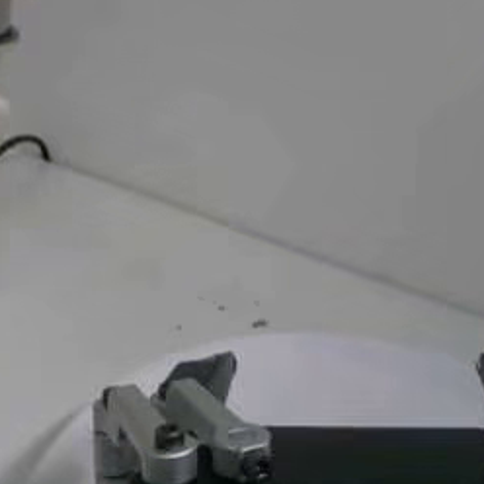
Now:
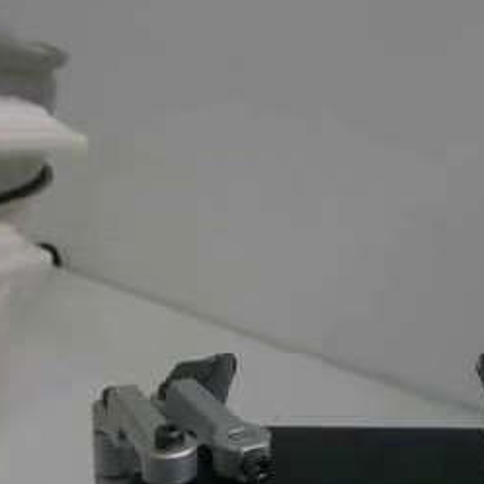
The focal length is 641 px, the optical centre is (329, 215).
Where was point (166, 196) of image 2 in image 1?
[154, 87]
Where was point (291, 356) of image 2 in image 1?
[280, 249]
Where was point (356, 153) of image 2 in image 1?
[346, 39]
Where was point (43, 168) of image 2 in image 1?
[9, 28]
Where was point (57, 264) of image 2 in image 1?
[46, 158]
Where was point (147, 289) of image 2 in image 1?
[136, 184]
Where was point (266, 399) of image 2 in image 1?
[250, 284]
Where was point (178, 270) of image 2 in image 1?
[167, 163]
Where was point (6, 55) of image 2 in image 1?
out of view
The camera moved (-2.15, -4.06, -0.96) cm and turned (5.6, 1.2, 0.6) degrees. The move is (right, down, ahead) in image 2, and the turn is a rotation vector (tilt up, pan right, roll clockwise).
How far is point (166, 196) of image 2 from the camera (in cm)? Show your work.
Match in image 1: (154, 87)
Lens distortion: small
With the camera's turn undone = (154, 87) rotated by (-5.6, -1.2, -0.6) degrees = (141, 152)
Disparity in y = 152 - 196 = -44 px
Pixels from centre = 152 - 215 = -63 px
Depth = (focal length · move down - pixels from centre · move ahead) / disparity = (641 · (-4.06) - (-63) · (-0.96)) / (-44) = (-2602.46 - 60.48) / (-44) = -2662.94 / (-44) = 60.5 cm
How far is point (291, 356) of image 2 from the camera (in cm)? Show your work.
Match in image 1: (280, 249)
Lens distortion: small
With the camera's turn undone = (280, 249) rotated by (-5.6, -1.2, -0.6) degrees = (267, 313)
Disparity in y = 313 - 356 = -43 px
Pixels from centre = 313 - 215 = 98 px
Depth = (focal length · move down - pixels from centre · move ahead) / disparity = (641 · (-4.06) - 98 · (-0.96)) / (-43) = (-2602.46 - (-94.08)) / (-43) = -2508.38 / (-43) = 58.3 cm
